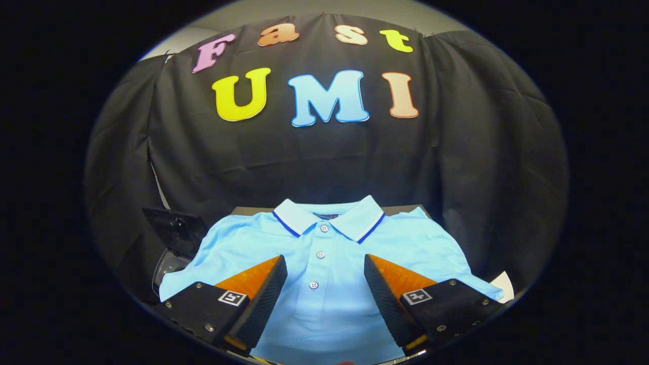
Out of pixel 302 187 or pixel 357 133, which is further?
pixel 302 187

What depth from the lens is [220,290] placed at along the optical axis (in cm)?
6.5

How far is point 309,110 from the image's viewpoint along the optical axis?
2.378ft

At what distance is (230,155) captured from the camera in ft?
2.50

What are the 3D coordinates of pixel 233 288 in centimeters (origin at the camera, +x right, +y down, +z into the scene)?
(-6.2, 8.1, 7.7)

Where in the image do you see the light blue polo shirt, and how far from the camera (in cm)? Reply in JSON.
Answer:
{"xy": [324, 304], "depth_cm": 11.8}

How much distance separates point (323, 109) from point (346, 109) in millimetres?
107

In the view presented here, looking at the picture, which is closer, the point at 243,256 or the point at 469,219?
the point at 243,256

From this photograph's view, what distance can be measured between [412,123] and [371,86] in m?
0.29

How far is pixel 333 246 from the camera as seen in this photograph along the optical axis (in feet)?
0.64

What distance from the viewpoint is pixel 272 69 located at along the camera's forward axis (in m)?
0.63

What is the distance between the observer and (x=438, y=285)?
0.207 feet

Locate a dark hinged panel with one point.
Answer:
[174,229]

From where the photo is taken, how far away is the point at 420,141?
2.451ft

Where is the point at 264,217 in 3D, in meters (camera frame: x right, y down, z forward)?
(-0.099, 0.066, 0.257)

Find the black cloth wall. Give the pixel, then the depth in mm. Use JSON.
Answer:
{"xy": [324, 162], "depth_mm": 819}

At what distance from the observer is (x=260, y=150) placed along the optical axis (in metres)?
0.78

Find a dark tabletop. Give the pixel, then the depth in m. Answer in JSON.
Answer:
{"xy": [406, 208], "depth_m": 0.278}

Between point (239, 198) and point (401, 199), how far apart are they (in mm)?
920

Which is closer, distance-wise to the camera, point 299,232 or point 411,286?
point 411,286

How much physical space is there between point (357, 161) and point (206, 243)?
0.74m
